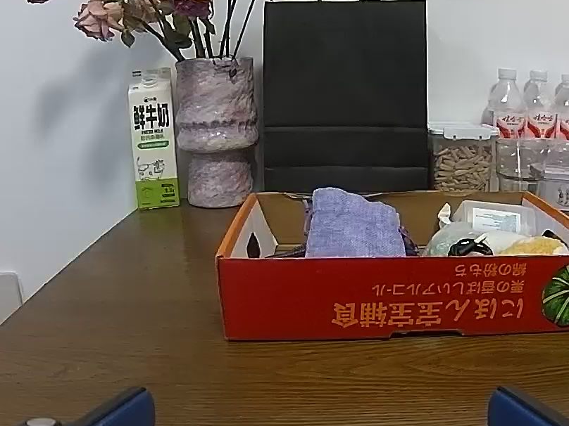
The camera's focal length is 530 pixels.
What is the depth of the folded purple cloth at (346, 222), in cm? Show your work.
Real size ≈ 8.7 cm
Endpoints: (308, 222), (399, 222)
Size in pixels = 399 − 308 = 91 px
Depth = focal length × real size ÷ size in pixels = 530 × 8.7 ÷ 91 = 50.7 cm
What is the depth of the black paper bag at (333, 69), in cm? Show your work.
Real size ≈ 25.0 cm
Endpoints: (263, 71), (426, 68)
Size in pixels = √((426 − 263)² + (71 − 68)²) = 163 px
Depth = focal length × real size ÷ size in pixels = 530 × 25.0 ÷ 163 = 81.3 cm
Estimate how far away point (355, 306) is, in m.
0.404
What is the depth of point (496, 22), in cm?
83.0
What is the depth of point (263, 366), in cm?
38.7
